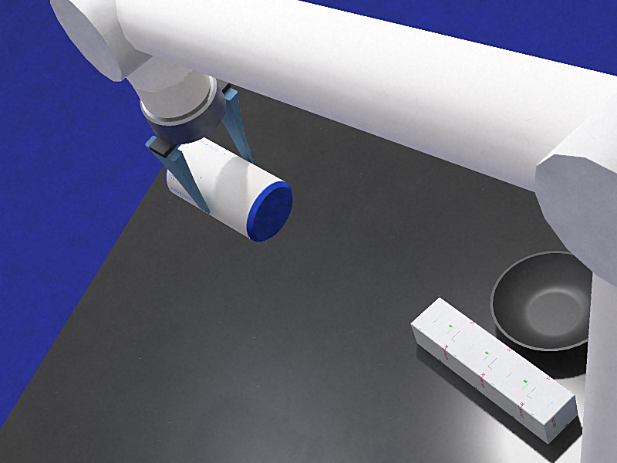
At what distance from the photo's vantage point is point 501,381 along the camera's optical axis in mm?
1120

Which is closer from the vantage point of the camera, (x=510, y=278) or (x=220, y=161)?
(x=220, y=161)

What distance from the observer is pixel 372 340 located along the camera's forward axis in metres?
1.249

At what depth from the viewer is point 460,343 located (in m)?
1.163

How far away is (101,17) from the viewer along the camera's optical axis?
0.811 metres

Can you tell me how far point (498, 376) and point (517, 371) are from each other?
21 mm

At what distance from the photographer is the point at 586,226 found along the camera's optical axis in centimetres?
49.3

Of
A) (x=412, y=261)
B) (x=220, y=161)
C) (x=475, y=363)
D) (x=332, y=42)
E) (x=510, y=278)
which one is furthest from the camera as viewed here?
(x=412, y=261)

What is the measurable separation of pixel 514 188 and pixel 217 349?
420 mm

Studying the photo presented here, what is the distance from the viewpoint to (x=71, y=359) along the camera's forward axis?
4.448 ft

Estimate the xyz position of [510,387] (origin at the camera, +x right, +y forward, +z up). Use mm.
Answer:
(211, 1112, -163)

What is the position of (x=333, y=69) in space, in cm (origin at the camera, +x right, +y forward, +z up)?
(1.5, 62.4, 9.4)

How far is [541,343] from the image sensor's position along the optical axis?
1.176m

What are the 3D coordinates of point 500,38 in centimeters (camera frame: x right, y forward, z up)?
(44.2, 245.4, 44.2)

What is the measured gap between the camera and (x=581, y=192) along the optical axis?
0.476m

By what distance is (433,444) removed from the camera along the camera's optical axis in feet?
3.742

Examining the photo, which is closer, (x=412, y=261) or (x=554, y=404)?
(x=554, y=404)

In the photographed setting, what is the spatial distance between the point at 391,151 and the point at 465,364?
0.390 metres

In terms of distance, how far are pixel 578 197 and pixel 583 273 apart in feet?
2.472

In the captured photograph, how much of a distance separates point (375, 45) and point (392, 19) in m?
2.047

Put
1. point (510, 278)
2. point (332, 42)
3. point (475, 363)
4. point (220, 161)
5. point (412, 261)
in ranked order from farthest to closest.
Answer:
1. point (412, 261)
2. point (510, 278)
3. point (475, 363)
4. point (220, 161)
5. point (332, 42)

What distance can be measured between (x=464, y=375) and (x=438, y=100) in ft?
2.158
